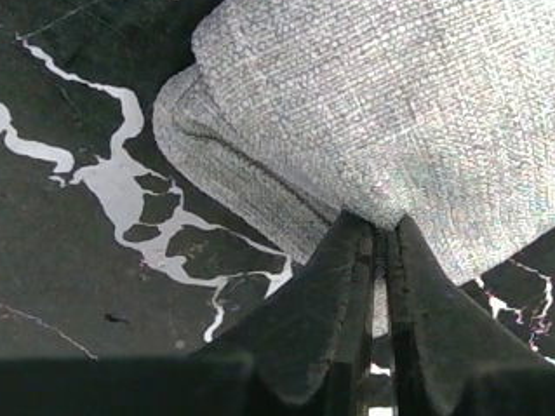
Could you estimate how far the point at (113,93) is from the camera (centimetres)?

About 13.0cm.

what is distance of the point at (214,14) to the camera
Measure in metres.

It's roughly 0.119m from the lens.

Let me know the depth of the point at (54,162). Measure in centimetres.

It's about 13.6cm away.

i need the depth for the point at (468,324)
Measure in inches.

Estimated at 3.5in.

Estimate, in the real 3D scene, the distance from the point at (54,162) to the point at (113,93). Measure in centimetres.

Roughly 1.7cm in a straight line.

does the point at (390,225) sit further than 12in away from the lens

No.

